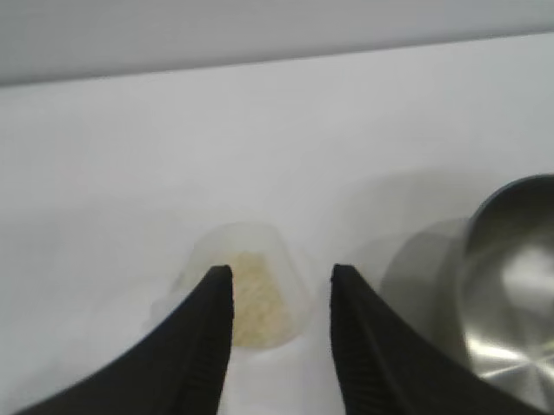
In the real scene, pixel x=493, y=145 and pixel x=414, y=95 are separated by 85 millimetres, point to point.
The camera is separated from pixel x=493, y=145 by 412 millimetres.
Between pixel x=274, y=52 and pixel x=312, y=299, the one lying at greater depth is pixel x=274, y=52.
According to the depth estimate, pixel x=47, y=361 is 264 millimetres from the camera.
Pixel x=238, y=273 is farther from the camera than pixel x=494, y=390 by 242 millimetres.
